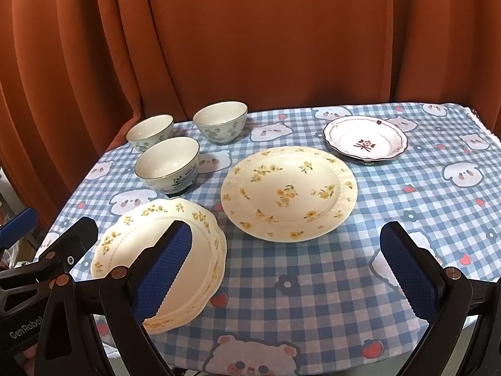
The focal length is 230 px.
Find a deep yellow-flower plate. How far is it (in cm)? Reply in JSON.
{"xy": [286, 194], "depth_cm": 37.5}
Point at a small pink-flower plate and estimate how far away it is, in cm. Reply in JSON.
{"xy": [365, 138], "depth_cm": 49.6}
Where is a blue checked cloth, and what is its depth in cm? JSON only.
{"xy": [323, 304], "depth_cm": 22.9}
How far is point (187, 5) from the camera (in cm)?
44.1
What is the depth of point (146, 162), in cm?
38.3
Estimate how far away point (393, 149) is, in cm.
44.2
